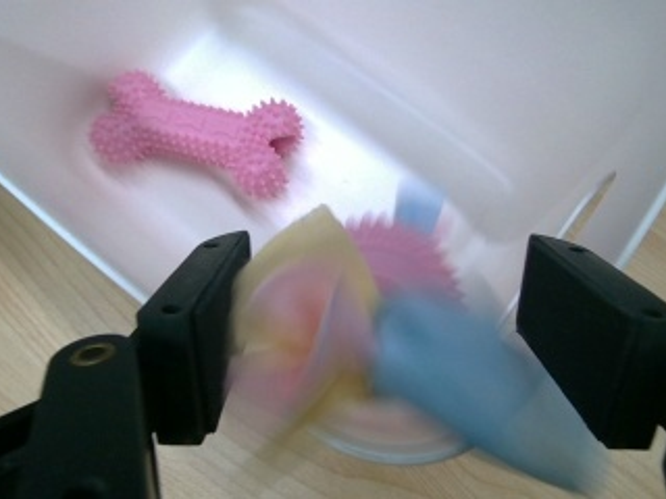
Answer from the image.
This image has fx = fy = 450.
### From this vantage point, how far off is the pink spiky bone at column 194, row 134, in centimetres? Number only.
25.2

### Looking at this photo, what's the depth of the spot at pixel column 615, row 213, in centimetres? Number only.
13.3

### What's the camera's distance to the spot at pixel column 157, row 161, in centimetres? Number only.
27.2

### How far back from the lens is the spot at pixel column 473, row 466, in centimetres? Number only.
23.1

### The pink spiky bone at column 194, row 134 is how far from the spot at pixel column 205, row 71, in centimetres? Number only.
6.7

### From the camera, how far is the spot at pixel column 342, row 113, in centimetres? Number only.
28.2

### quick q: the spot at pixel column 121, row 238 under 40 centimeters from the cam? Answer yes or no.
Yes

